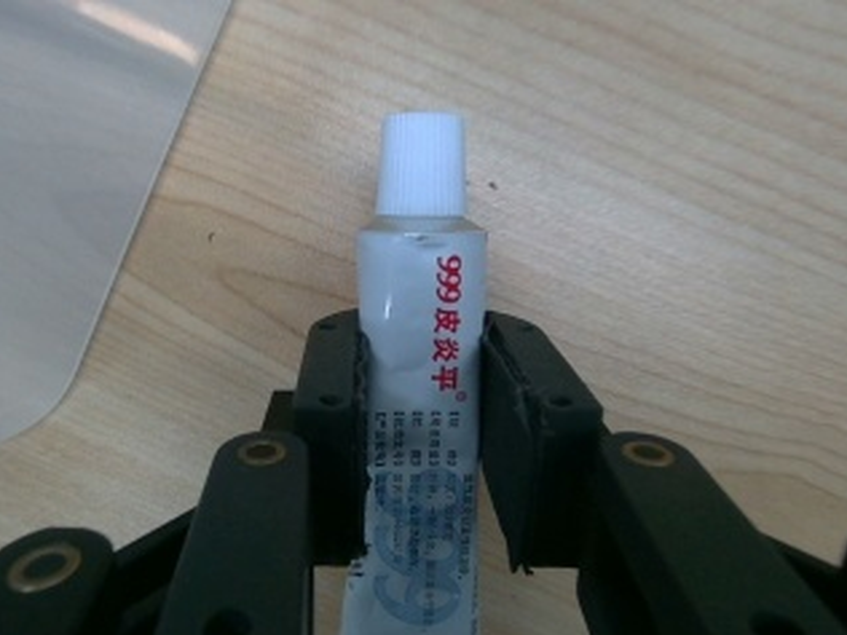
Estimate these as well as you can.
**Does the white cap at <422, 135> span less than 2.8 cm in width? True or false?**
true

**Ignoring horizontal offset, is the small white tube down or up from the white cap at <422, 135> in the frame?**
down

